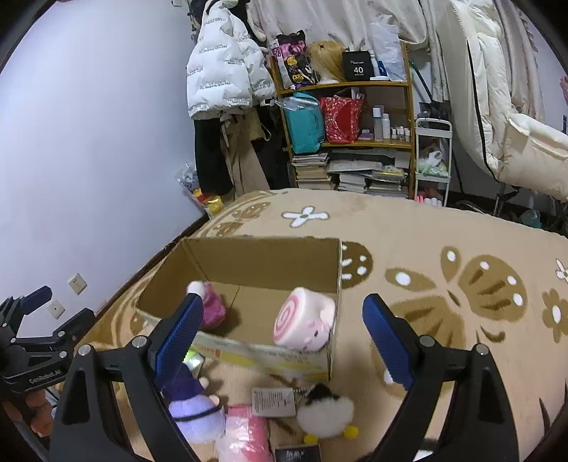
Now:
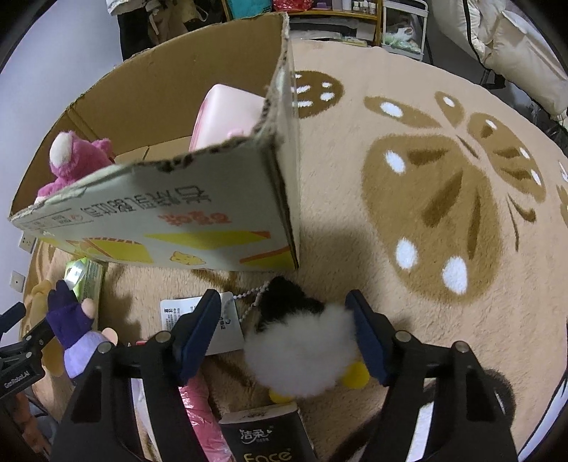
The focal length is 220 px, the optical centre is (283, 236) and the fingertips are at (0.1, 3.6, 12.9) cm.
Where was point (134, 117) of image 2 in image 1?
[236, 268]
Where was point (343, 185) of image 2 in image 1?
[360, 337]
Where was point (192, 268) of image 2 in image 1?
[272, 373]
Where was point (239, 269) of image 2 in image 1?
[299, 378]
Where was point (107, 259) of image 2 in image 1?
[210, 356]
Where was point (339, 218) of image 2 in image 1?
[355, 356]
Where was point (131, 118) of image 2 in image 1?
[233, 267]
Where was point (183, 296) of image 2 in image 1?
[264, 387]
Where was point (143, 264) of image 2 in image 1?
[237, 365]
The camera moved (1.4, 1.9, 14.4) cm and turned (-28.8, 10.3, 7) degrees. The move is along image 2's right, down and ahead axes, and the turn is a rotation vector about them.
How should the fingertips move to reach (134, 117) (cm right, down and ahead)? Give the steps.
Match in image 1: (236, 268)
Lens distortion: too large to triangulate
Depth by eye ~ 16.2 cm
Right of the camera ~ -15.3 cm
Down from the camera ~ -12.2 cm
From the fingertips = (right, down, depth) - fingertips = (-15.3, -12.2, 16.2) - (0.1, 3.6, 12.9) = (-15.4, -15.8, 3.3) cm
Is that point where the fingertips would close? no
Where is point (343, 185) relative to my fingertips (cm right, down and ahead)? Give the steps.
Match in image 1: (360, 337)
Lens distortion: too large to triangulate
Depth by eye ~ 15.6 cm
Right of the camera ~ 4.4 cm
Down from the camera ~ -3.7 cm
From the fingertips = (right, down, depth) - fingertips = (4.4, -3.7, 15.6) - (0.1, 3.6, 12.9) = (4.3, -7.3, 2.7) cm
Is that point where the fingertips would close? no
